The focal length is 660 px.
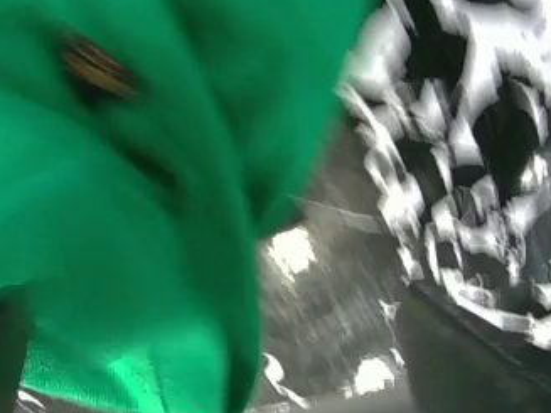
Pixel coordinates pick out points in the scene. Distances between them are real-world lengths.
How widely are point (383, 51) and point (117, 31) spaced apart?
58 mm

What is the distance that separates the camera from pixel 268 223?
0.16m

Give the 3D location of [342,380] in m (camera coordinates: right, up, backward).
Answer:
(0.019, -0.051, -0.195)

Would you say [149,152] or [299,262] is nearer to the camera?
[149,152]

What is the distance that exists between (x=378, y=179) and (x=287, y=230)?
0.091 ft

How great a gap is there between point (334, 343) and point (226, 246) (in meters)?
0.06

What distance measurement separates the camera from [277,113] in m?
0.15

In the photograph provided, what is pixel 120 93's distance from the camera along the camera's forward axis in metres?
0.14

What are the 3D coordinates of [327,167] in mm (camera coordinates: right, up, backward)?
(12, 9, -163)

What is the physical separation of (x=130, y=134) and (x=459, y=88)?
7.3 cm

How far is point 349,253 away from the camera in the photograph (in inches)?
6.84

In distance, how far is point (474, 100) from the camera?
149mm

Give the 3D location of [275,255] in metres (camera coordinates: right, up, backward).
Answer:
(0.000, -0.013, -0.178)

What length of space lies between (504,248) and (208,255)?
0.239 feet

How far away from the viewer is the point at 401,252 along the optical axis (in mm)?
171

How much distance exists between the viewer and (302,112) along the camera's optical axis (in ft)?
0.49

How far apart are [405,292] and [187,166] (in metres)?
0.07

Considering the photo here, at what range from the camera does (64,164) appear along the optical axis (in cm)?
14.2

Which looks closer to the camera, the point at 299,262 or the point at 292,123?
the point at 292,123

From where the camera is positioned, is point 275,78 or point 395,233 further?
point 395,233

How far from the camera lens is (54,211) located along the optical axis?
142 mm
